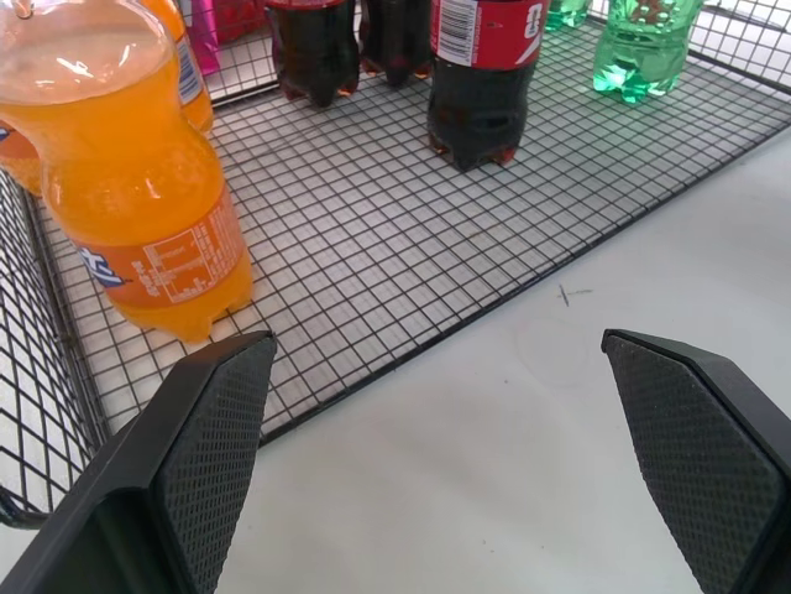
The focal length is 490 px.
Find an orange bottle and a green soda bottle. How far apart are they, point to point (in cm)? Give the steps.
Orange bottle: at (136, 192), depth ≈ 16.7 cm
Green soda bottle: at (644, 43), depth ≈ 32.3 cm
Difference across the image ≈ 28.9 cm
Depth difference = 32.3 - 16.7 = 15.6 cm
Distance = √(difference across the image² + depth difference²) = √(28.9² + 15.6²) = 32.8 cm
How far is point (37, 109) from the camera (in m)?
0.14
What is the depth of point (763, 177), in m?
0.29
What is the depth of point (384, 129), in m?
0.34
